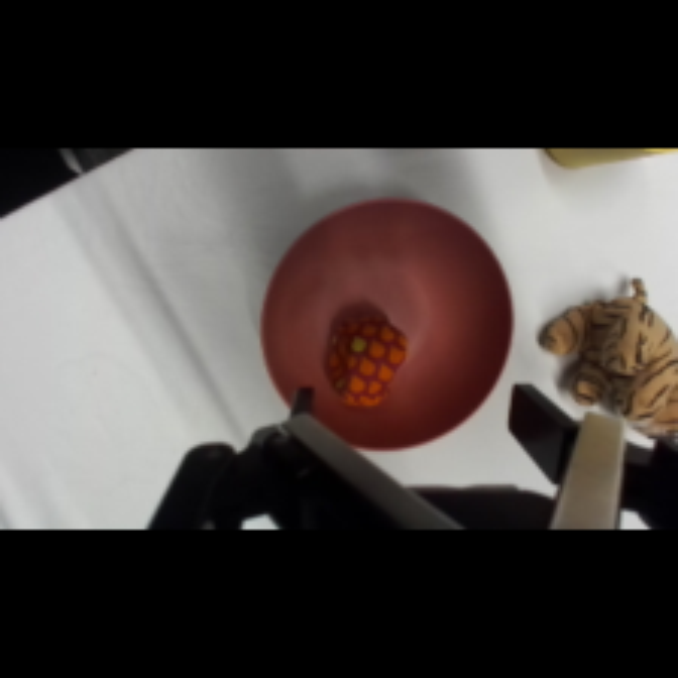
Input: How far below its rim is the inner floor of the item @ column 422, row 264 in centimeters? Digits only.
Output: 5.5
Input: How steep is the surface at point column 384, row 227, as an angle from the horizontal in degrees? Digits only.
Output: 62
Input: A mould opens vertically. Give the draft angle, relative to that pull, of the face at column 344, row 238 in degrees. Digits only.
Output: 26
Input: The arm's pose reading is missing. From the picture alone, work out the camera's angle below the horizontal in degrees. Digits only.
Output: 80
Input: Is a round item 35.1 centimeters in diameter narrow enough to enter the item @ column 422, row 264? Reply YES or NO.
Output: NO
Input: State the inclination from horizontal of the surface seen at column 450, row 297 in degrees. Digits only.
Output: 51
